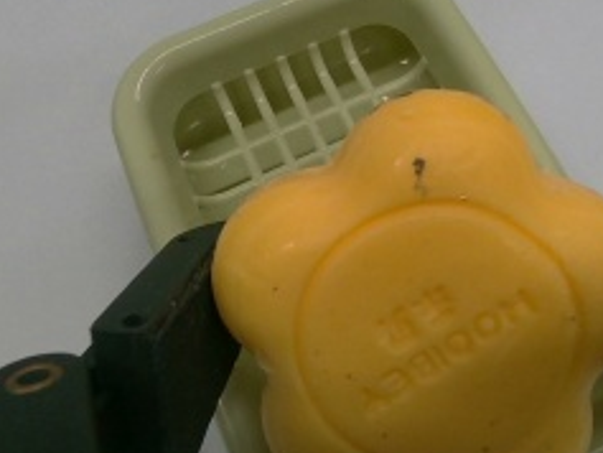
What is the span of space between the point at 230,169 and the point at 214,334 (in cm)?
6.5

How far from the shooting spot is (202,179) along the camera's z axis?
0.14 m

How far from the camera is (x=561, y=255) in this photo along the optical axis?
2.51 inches

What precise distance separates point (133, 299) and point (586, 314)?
5.7cm

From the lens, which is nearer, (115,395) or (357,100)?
(115,395)

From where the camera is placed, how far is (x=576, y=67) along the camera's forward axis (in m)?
0.15

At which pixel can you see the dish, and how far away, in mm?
(204,85), 139 mm

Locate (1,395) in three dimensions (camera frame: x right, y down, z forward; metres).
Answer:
(-0.033, 0.019, 0.066)

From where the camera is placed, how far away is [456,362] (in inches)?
2.58

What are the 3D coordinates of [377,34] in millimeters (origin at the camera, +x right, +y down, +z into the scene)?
(20, -50, 142)

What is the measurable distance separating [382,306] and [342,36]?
3.72 inches

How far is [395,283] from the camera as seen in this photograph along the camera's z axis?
66 mm

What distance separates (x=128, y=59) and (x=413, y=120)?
128mm

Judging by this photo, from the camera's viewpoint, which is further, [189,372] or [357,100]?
[357,100]

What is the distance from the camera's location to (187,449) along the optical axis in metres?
0.08

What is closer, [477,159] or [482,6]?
[477,159]

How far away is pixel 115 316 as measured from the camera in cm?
7.1

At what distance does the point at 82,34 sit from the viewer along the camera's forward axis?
0.580ft
